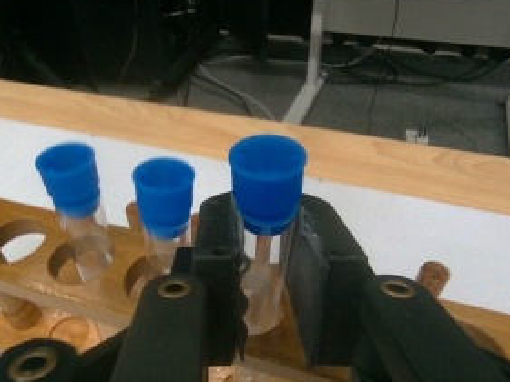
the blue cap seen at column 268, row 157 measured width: 0.5 inches
